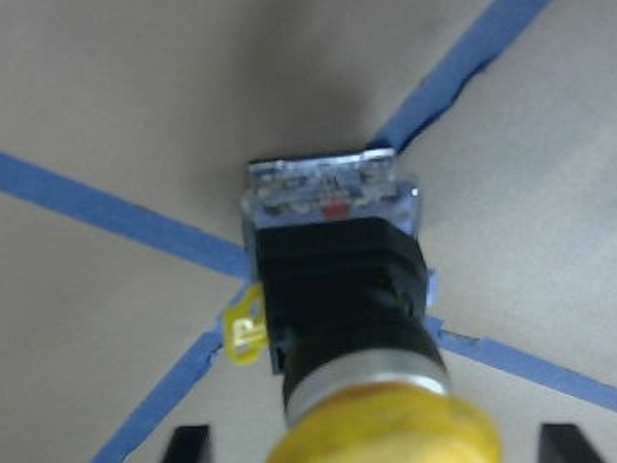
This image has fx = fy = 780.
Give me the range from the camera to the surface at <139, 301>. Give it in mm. Around 198 millimetres
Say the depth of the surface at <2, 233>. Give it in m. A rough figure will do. Around 0.18 metres
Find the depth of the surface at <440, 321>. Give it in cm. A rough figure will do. Around 22 centimetres
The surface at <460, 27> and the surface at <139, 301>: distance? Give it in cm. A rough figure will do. Around 10 centimetres
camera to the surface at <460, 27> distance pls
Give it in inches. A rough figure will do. Around 6 inches
